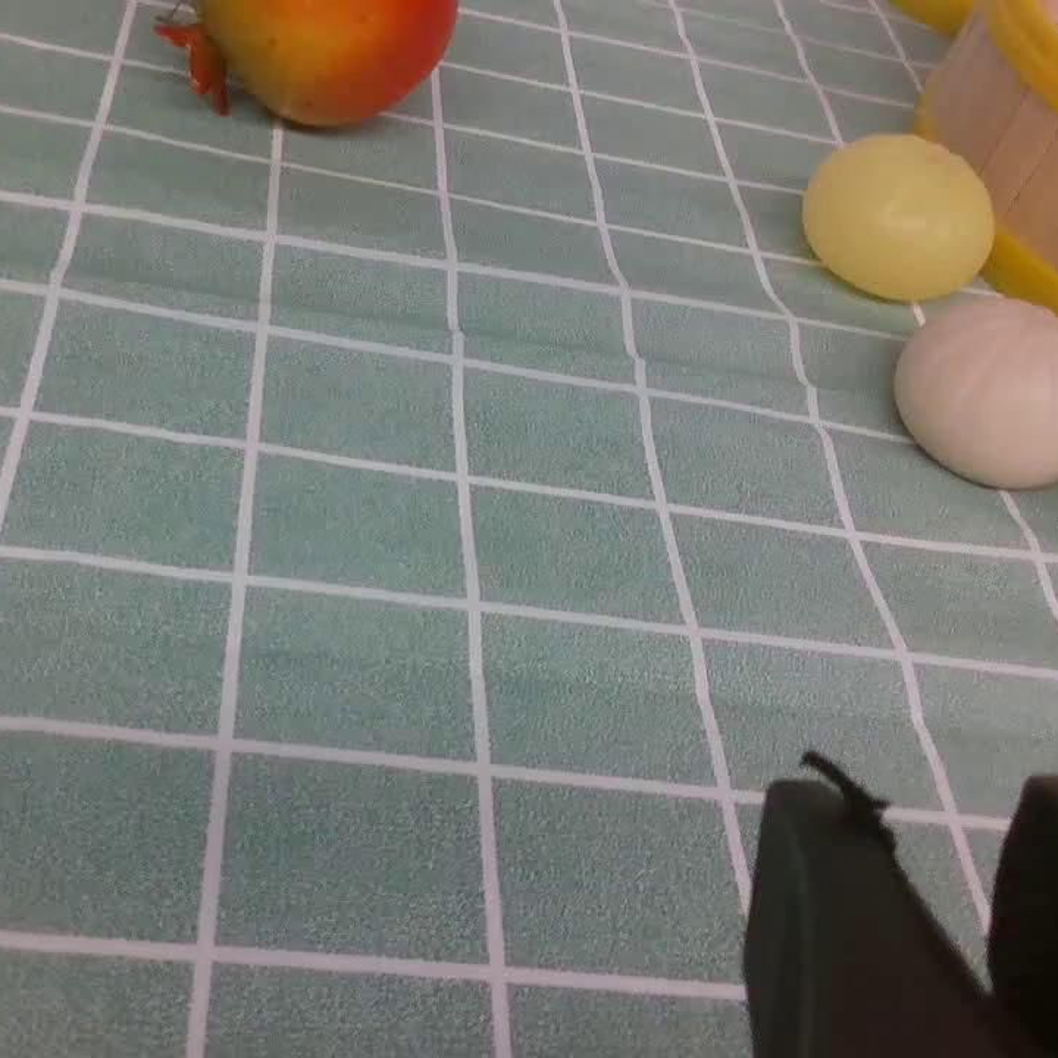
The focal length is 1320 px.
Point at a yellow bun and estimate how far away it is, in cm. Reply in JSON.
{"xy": [898, 218], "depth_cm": 36.7}
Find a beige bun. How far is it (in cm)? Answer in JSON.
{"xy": [1002, 393], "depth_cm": 32.1}
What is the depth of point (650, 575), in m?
0.284
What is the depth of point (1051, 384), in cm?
31.9
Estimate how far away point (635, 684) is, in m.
0.262
